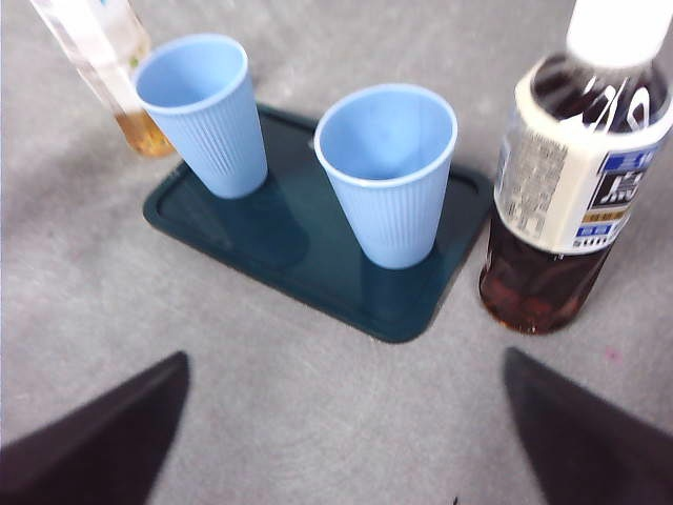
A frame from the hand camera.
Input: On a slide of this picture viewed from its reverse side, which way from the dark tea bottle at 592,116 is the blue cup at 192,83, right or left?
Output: right
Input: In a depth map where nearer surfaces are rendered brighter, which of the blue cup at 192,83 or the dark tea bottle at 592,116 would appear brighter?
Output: the dark tea bottle
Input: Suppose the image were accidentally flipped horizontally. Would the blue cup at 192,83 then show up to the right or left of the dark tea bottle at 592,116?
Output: right
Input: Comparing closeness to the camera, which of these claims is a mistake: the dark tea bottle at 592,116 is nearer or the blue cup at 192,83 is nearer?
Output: the blue cup is nearer
